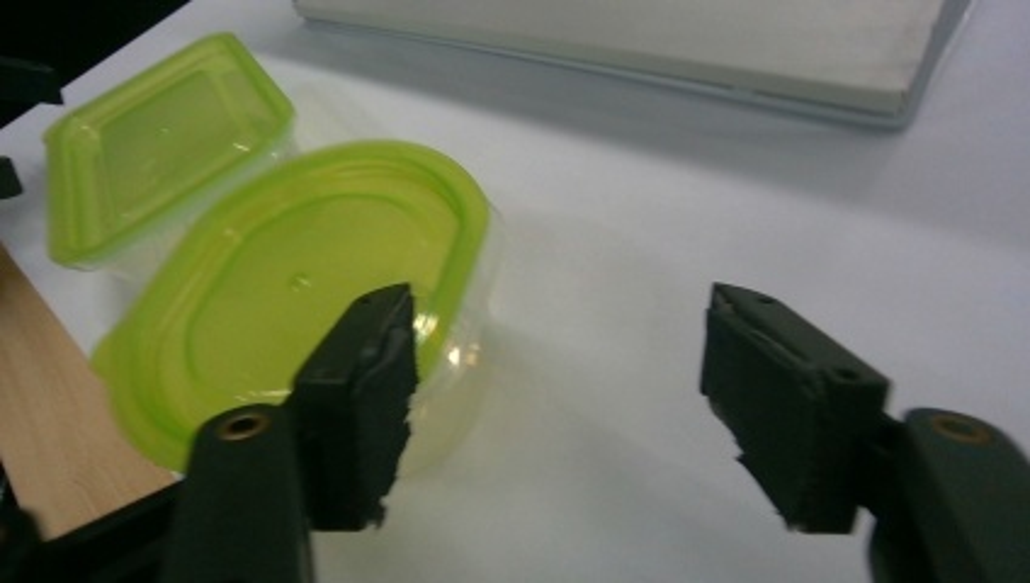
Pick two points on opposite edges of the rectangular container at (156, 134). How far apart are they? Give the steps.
Physical size ≈ 11.2 cm
Edges: (46, 226), (263, 70)
Size in pixels = √((263 - 46)² + (226 - 70)²) = 267 px
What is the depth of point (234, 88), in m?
0.251
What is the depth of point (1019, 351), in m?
0.142
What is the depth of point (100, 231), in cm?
20.7
